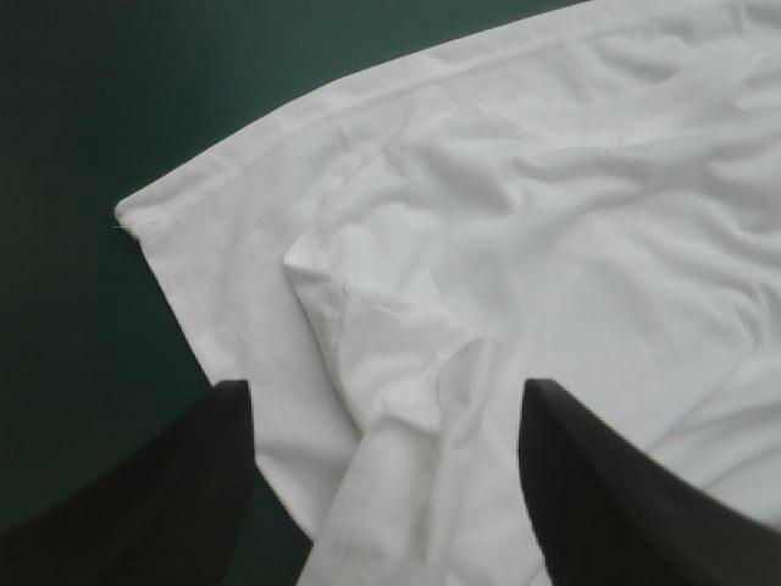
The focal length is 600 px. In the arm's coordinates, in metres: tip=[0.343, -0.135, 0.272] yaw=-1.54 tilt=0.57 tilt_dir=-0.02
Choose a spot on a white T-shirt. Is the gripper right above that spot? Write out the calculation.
White T-shirt: at (598, 238)
Spot straight below the gripper: (379, 403)
Offset right in the image ≈ 0.122 m
Offset up in the image ≈ 0.083 m
Image right, in the arm's axes = (cos(yaw), sin(yaw)) = (cos(-1.54), sin(-1.54)) = (0.031, -1.000)
Image up, in the arm's axes = (-sin(yaw), cos(yaw)) = (1.000, 0.031)
Move = offset right · image right + offset up · image up = 0.122 · (0.031, -1.000) + 0.083 · (1.000, 0.031) = (0.087, -0.119) m
New position = tip + move = (0.343, -0.135) + (0.087, -0.119) = (0.430, -0.254) m
Distance to move = √(0.087² + (-0.119)²) = 0.147 m
Lined up (within 0.02 m)? 0.147 ≥ 0.02, so no
